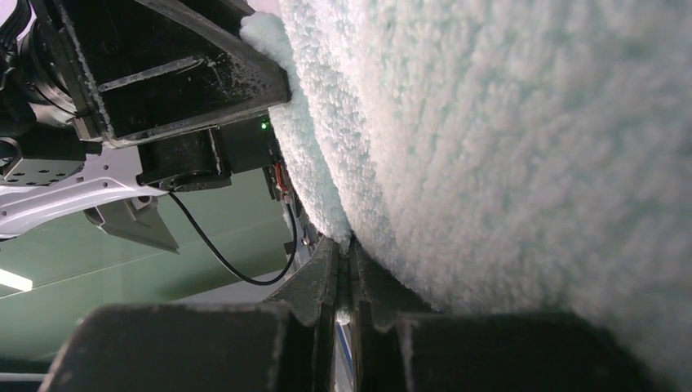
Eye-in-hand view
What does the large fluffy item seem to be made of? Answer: Soft terry or plush fabric
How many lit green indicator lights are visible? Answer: One
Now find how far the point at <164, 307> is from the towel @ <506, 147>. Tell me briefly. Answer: The actual distance between the towel @ <506, 147> and the point at <164, 307> is close to 0.052 m.
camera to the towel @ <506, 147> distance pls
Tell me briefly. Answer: In camera coordinates, the towel @ <506, 147> has a depth of 0.056 m.
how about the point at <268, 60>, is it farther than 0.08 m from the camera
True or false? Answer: true
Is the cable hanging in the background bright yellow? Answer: No, the hanging cable is black.
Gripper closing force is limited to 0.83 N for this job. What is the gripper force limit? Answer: The gripper closing force is limited to 0.83 N.
